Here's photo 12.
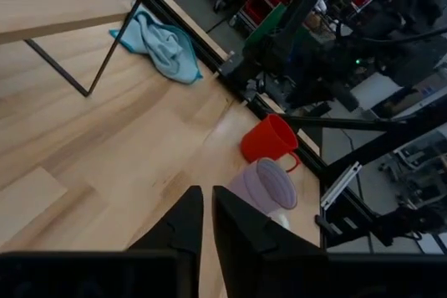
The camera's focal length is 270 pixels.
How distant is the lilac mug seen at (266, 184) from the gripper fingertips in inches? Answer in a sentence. From the fingertips, the distance to the lilac mug seen at (266, 184) comes to 12.0 inches.
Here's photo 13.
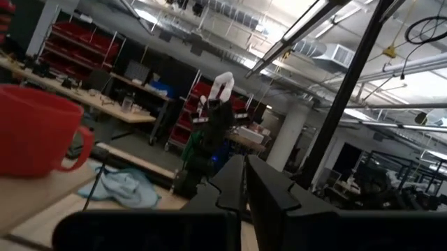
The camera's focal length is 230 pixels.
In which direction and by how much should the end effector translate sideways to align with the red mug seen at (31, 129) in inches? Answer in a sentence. Compared with the fingertips, the red mug seen at (31, 129) sits off to the side by 8.7 inches to the left.
